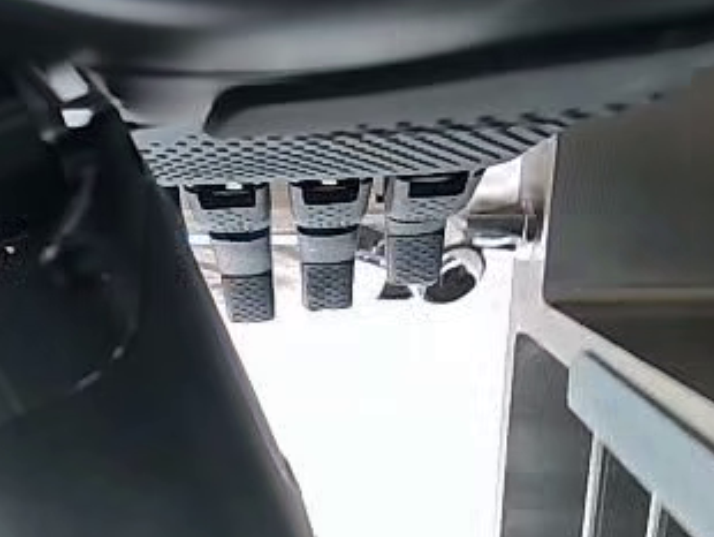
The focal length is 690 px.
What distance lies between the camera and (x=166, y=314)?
5.6 centimetres

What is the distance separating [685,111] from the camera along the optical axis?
1.267ft

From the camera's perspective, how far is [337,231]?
16.7 cm

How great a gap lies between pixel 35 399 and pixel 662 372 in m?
0.253

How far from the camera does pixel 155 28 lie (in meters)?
0.049

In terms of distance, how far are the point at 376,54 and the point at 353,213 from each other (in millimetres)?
106

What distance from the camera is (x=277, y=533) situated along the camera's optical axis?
0.064 meters

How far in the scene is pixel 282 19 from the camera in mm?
51

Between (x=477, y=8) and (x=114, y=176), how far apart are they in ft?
0.098

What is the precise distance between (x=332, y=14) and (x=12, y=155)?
2.6cm

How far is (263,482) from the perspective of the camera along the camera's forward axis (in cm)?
6.3

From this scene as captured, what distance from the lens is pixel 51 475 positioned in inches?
2.09

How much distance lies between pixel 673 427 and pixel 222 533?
0.215 meters

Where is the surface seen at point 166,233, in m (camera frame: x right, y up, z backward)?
(-0.016, 0.003, -0.059)

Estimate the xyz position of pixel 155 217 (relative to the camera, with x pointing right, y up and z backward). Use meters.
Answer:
(-0.017, 0.004, -0.058)

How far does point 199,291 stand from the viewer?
61mm

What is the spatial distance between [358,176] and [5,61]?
6.3 centimetres

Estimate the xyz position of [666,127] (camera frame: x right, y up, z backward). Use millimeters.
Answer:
(152, 68, -387)
